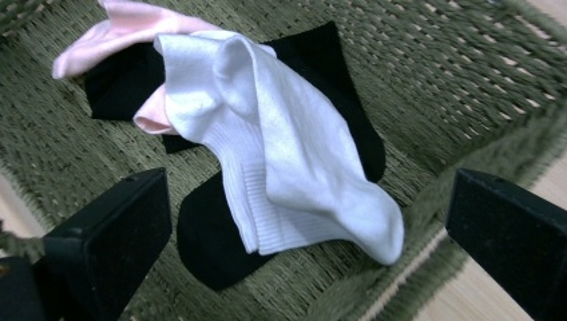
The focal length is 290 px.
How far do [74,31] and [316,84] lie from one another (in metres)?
0.239

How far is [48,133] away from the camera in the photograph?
258mm

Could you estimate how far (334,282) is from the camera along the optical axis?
21.8 cm

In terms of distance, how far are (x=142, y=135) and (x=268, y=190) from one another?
0.148 meters

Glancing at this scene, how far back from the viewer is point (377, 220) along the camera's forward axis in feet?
0.538

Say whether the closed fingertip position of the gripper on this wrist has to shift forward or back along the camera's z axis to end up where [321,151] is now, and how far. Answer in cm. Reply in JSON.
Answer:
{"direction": "forward", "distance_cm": 6.8}

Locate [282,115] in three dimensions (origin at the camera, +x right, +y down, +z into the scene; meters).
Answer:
(0.000, -0.025, 0.162)

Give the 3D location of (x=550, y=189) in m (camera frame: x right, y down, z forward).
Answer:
(0.217, 0.024, 0.235)

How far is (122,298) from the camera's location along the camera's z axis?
67mm

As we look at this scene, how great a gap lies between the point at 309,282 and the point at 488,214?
0.170 m

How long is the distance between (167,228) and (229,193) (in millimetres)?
134

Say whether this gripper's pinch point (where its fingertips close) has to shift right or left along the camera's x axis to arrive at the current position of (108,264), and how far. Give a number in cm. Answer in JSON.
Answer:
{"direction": "left", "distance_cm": 4.6}

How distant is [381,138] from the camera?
0.244 m

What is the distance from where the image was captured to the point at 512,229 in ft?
0.229

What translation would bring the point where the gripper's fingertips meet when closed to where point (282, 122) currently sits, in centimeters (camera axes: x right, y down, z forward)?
(-0.9, -2.7, 4.9)

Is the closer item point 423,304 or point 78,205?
point 423,304

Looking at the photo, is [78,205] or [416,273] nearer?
[416,273]

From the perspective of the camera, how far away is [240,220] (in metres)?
0.220

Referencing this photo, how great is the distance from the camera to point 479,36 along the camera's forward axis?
161mm

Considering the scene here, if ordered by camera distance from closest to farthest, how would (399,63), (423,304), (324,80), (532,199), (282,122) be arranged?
(532,199) → (423,304) → (282,122) → (399,63) → (324,80)

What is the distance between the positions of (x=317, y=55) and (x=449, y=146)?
13.5 centimetres

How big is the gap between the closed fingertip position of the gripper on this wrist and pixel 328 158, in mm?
72

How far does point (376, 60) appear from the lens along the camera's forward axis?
0.244 m

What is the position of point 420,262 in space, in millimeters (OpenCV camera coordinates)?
(59, 44, 125)

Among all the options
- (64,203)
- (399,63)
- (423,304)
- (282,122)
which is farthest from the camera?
(399,63)

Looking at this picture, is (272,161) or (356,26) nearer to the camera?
(272,161)
